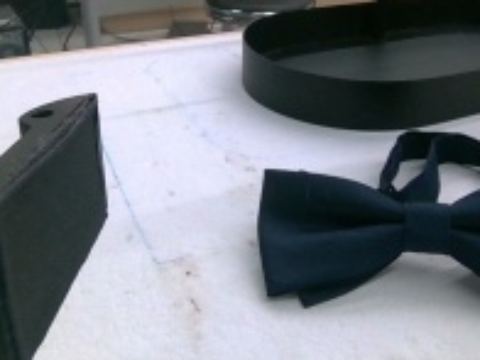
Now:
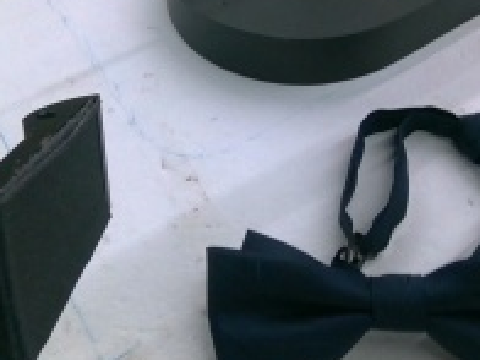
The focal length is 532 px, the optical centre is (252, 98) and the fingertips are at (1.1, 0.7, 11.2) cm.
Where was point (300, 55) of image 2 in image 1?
[347, 97]
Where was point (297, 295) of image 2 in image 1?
[340, 207]
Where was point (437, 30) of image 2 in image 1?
[467, 109]
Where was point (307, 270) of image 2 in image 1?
[350, 188]
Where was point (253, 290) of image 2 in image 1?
[302, 204]
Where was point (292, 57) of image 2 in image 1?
[341, 99]
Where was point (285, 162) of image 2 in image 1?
[331, 167]
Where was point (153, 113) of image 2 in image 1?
[221, 132]
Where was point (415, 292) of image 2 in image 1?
[442, 210]
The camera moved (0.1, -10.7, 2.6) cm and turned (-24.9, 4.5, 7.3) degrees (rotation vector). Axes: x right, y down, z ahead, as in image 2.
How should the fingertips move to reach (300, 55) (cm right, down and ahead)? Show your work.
Match in image 1: (347, 97)
Lens distortion: small
With the camera's turn undone = (347, 97) rotated by (24.9, -4.5, -7.3) degrees = (295, -159)
Parallax in y = -159 - 55 = -214 px
Pixels from centre = -159 - 98 = -257 px
Depth = (focal length * move down - pixels from centre * move ahead) / parallax = (532 * (-10.7) - (-257) * 2.6) / (-214) = (-5692.4 - (-668.2)) / (-214) = -5024.2 / (-214) = 23.5 cm
Right of the camera = (x - centre x) * depth / focal length = (300 - 252) * 23.5 / 532 = 2.1 cm
Down from the camera = (y - centre y) * depth / focal length = (55 - 98) * 23.5 / 532 = -1.9 cm
From the fingertips = (right, down, depth) - fingertips = (2.1, -1.9, 23.5) - (1.1, 0.7, 11.2) = (1.0, -2.6, 12.3) cm
Is that point where the fingertips would close? no
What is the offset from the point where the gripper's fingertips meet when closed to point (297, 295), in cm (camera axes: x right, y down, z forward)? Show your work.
Match in image 1: (340, 207)
Lens distortion: small
With the camera's turn undone = (340, 207) rotated by (24.9, -4.5, -7.3) degrees = (296, -37)
Parallax in y = -37 - 295 = -332 px
Pixels from centre = -37 - 98 = -135 px
Depth = (focal length * move down - pixels from centre * move ahead) / parallax = (532 * (-10.7) - (-135) * 2.6) / (-332) = (-5692.4 - (-351)) / (-332) = -5341.4 / (-332) = 16.1 cm
Right of the camera = (x - centre x) * depth / focal length = (297 - 252) * 16.1 / 532 = 1.4 cm
Down from the camera = (y - centre y) * depth / focal length = (295 - 98) * 16.1 / 532 = 6.0 cm
From the fingertips = (right, down, depth) - fingertips = (1.4, 6.0, 16.1) - (1.1, 0.7, 11.2) = (0.3, 5.3, 4.9) cm
Is that point where the fingertips would close? no
